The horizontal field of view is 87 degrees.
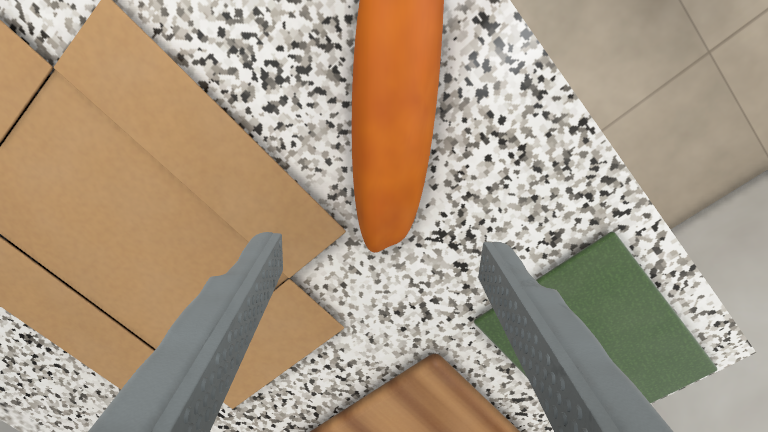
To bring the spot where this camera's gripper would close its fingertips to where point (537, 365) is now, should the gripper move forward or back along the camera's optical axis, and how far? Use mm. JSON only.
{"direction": "back", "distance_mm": 58}

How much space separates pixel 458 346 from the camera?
0.334 meters

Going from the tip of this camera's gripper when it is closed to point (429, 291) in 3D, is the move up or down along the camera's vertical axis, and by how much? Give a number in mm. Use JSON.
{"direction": "down", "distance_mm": 42}

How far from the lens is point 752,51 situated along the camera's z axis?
1.042m

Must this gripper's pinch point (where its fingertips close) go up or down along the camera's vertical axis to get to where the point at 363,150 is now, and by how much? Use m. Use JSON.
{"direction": "up", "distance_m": 0.055}

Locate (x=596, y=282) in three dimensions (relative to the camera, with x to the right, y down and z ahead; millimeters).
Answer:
(153, 48, 295)

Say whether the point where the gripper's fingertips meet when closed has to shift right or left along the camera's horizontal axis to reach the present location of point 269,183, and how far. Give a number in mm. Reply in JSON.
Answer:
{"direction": "left", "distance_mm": 77}

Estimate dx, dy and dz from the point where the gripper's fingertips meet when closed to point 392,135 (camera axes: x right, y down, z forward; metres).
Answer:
(0.005, -0.062, 0.066)

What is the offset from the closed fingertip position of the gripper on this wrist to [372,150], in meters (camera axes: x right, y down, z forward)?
(-0.006, -0.055, 0.073)

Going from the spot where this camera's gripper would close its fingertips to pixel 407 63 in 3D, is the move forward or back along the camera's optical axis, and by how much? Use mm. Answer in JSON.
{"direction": "forward", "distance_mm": 47}

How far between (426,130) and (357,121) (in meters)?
0.041

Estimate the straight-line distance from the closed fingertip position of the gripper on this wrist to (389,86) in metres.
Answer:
0.103

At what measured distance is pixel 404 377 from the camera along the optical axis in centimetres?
33.6

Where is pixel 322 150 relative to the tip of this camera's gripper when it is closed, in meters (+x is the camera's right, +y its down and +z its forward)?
(-0.040, -0.060, 0.106)

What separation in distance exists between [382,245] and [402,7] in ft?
0.477

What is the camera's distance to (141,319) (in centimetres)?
33.1

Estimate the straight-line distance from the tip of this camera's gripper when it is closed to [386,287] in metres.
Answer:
0.152

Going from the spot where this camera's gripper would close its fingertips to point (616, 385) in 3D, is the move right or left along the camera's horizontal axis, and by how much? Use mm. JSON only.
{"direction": "right", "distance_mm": 52}

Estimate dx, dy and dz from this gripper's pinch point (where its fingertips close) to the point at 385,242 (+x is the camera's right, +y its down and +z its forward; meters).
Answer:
(0.002, 0.002, 0.110)
